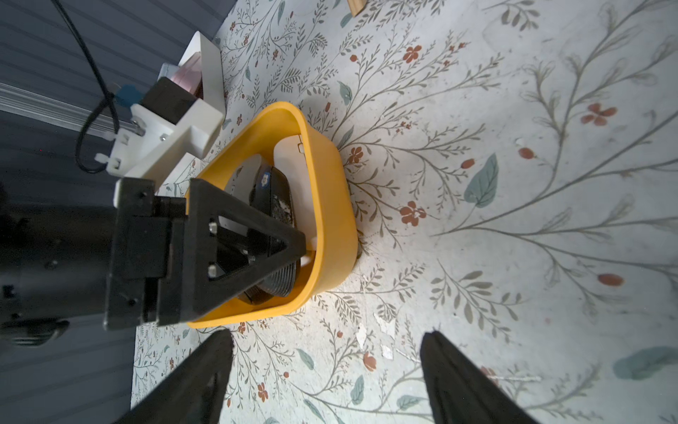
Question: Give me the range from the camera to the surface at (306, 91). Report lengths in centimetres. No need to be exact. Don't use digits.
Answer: Twenty-nine centimetres.

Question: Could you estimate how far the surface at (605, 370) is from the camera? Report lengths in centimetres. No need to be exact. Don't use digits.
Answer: Twelve centimetres.

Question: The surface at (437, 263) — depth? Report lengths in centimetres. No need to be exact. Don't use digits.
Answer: Seventeen centimetres.

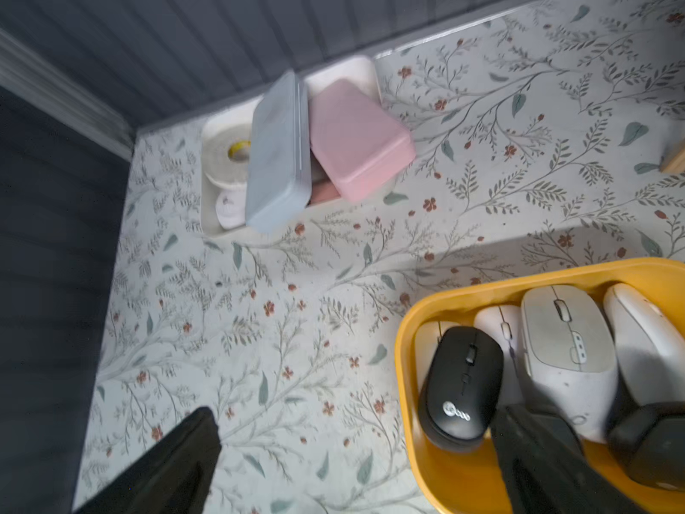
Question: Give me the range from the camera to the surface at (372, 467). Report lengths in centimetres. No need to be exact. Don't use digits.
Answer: Twenty-nine centimetres.

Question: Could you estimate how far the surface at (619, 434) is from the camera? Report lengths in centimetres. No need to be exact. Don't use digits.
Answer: Nineteen centimetres.

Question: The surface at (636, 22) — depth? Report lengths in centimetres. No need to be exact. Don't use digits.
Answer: Thirty-two centimetres.

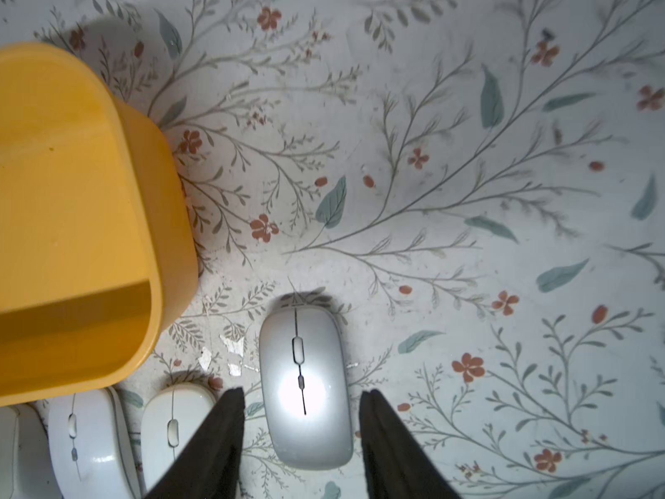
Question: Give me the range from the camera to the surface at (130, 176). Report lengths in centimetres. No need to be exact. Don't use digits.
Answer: Thirteen centimetres.

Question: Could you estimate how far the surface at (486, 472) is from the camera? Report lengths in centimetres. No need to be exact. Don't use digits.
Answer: Twenty-one centimetres.

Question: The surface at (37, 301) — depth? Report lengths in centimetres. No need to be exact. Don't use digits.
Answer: Twenty centimetres.

